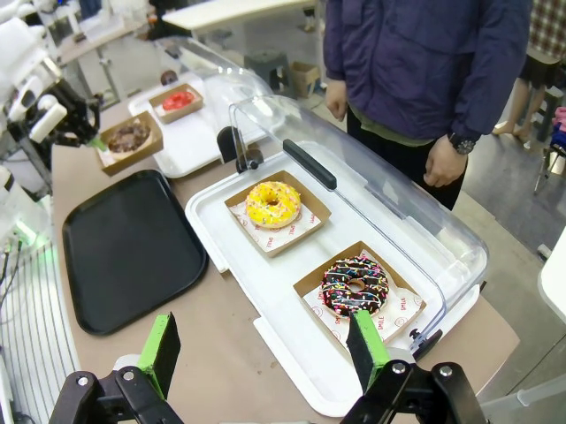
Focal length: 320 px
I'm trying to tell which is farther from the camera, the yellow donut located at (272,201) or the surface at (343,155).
yellow donut located at (272,201)
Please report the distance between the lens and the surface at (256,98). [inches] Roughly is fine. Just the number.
20
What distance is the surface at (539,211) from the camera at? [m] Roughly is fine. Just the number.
1.51
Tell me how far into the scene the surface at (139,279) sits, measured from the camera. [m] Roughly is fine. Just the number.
0.51
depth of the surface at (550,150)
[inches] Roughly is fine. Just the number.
65
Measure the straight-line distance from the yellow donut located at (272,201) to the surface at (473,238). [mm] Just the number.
335
